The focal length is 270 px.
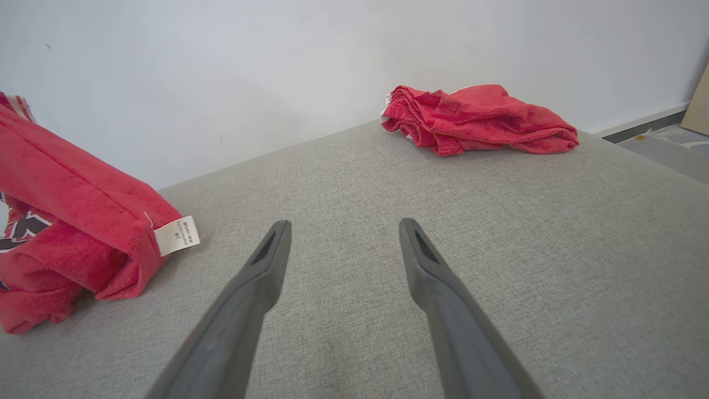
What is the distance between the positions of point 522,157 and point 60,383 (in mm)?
414

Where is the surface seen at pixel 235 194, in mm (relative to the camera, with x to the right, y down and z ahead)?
(-139, -30, 318)

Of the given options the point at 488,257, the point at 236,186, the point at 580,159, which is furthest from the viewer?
the point at 236,186

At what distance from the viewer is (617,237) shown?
6.86 inches

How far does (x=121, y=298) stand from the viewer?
0.217 meters

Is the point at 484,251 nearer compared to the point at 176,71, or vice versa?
the point at 484,251

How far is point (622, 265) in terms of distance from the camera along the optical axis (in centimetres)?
15.9

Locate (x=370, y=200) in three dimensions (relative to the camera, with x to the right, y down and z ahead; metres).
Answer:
(0.016, -0.019, 0.251)

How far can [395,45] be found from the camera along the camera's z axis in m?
0.528

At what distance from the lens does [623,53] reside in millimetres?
625

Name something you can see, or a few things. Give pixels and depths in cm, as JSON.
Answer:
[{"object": "garment", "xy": [72, 221], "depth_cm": 18.3}]

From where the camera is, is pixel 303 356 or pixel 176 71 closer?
pixel 303 356

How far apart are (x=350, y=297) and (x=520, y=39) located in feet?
2.253

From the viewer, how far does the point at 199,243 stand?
0.252 metres

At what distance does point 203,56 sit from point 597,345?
0.632 meters

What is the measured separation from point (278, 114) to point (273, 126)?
27 millimetres

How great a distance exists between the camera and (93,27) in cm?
41.9

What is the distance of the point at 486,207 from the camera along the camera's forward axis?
0.712ft
